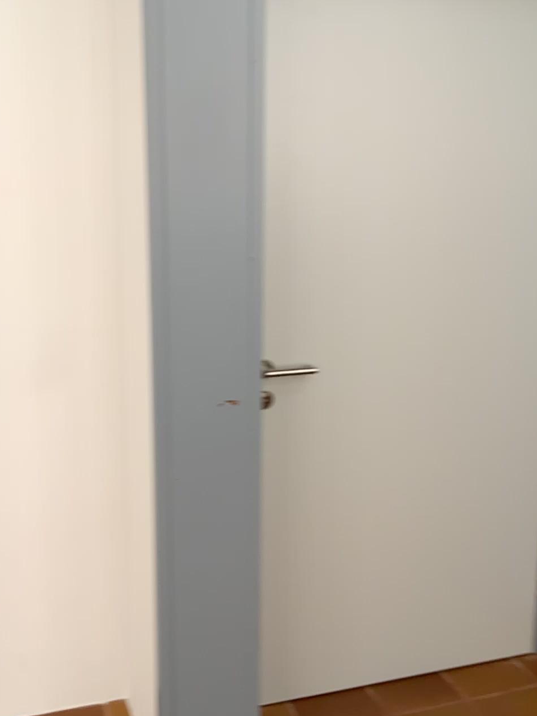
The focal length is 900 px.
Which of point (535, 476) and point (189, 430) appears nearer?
point (189, 430)

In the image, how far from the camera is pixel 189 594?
2034 mm

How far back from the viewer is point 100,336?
2.21 meters

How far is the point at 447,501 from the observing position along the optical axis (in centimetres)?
272

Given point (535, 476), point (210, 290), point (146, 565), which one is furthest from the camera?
point (535, 476)

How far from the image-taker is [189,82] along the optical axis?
69.5 inches

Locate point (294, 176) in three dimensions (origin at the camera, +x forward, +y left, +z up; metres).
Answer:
(2.31, -0.07, 0.47)

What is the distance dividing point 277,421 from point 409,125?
0.87 m

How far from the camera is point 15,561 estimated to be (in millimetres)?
2291

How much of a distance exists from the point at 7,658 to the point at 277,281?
1204 mm

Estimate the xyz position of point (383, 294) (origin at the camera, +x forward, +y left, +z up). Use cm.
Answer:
(248, -32, 18)

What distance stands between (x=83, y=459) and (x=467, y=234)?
122 cm

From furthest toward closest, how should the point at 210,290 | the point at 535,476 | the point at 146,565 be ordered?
the point at 535,476, the point at 146,565, the point at 210,290

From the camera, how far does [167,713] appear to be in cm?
208

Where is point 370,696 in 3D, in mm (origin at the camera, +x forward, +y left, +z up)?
(2685, -297, -986)

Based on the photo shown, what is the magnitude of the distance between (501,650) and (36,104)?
2.16m

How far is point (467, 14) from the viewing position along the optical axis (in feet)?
7.76

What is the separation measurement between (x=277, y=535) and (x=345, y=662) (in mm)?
484

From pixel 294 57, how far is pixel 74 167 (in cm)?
62

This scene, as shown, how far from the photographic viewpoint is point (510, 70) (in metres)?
2.45

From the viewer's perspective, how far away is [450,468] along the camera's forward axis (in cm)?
270
